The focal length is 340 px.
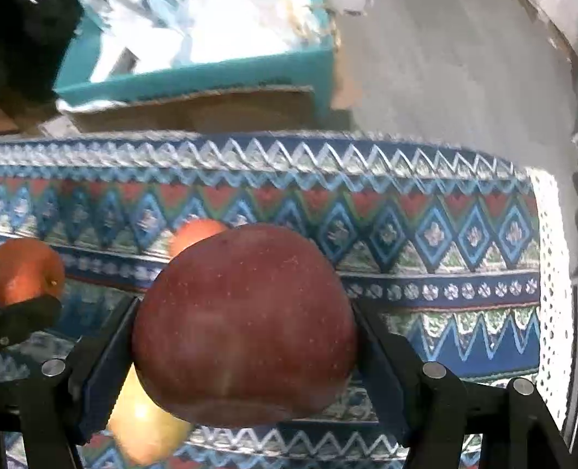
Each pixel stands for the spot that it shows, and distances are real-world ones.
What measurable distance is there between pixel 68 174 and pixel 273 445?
0.277 m

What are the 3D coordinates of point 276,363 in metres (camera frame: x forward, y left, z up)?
(0.078, 0.002, -0.031)

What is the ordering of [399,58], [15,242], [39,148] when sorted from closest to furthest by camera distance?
[15,242] → [39,148] → [399,58]

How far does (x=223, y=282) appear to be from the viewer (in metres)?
0.084

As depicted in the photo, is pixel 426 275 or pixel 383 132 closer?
pixel 426 275

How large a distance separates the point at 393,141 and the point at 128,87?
298 mm

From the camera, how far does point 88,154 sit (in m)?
0.249

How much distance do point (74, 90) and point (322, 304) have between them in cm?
40.5

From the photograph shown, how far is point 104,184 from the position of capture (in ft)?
0.813

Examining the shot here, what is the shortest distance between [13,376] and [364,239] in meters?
0.316

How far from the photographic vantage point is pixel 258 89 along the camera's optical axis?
1.189ft

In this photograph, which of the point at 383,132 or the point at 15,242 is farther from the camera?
the point at 383,132

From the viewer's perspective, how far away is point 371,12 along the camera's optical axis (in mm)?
884

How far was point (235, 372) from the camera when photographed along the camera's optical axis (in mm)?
76

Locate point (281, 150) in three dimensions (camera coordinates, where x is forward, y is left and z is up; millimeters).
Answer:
(245, 5, 62)

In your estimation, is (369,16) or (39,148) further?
(369,16)

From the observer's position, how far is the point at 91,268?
0.785ft

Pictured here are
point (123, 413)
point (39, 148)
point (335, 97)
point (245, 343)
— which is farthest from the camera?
point (335, 97)

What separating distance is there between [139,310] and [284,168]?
0.170 m

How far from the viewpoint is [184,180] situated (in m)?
0.245

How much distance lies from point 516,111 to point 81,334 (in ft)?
3.462

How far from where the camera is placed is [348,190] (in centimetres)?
24.3

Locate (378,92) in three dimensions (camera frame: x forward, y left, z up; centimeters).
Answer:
(76.1, -23.0, 34.3)
